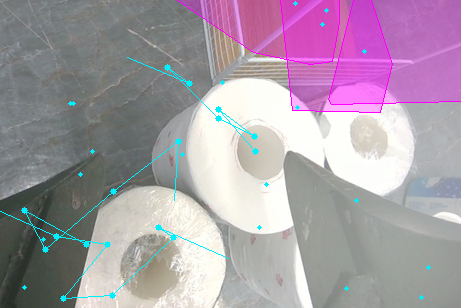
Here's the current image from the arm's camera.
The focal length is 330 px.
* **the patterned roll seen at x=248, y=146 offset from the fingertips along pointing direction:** 5 cm
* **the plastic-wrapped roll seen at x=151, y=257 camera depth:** 21 cm
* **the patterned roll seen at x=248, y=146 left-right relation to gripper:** Right
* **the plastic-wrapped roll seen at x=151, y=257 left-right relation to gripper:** Left
